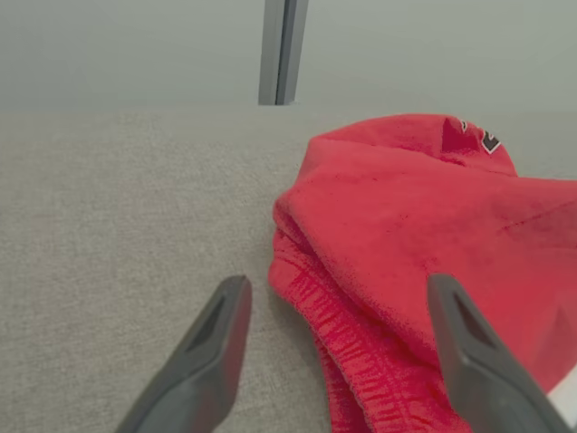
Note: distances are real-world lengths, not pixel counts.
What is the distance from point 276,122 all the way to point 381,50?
0.456 metres

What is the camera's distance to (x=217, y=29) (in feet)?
2.160

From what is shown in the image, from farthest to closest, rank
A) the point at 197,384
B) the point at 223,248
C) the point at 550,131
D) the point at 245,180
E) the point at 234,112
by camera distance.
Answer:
the point at 550,131, the point at 234,112, the point at 245,180, the point at 223,248, the point at 197,384

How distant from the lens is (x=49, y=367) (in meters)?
0.177

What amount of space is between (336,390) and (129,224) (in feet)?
0.487

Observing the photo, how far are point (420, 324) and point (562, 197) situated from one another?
12.7cm

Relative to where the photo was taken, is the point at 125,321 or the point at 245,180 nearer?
the point at 125,321

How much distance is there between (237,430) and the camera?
164 mm

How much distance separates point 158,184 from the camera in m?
0.285

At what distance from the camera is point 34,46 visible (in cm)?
59.9

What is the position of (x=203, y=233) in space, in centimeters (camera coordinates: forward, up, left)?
(25.0, -1.0, 4.5)

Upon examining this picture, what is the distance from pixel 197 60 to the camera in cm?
67.3

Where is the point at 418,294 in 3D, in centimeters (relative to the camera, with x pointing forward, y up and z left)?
(15.6, -2.9, -4.7)

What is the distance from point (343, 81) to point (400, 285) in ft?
2.214

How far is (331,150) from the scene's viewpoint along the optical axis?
0.225 metres

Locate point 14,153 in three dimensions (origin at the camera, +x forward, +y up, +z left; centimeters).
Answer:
(30.5, 3.8, 17.0)

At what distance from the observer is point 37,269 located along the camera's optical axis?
218 millimetres

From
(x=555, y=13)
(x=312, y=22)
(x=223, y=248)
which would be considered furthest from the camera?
(x=555, y=13)

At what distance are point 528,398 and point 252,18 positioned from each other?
68.0cm

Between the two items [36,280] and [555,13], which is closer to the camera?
[36,280]

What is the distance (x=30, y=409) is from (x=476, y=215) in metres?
0.189

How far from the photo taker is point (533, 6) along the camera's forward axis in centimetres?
79.5

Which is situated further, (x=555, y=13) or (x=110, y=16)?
(x=555, y=13)
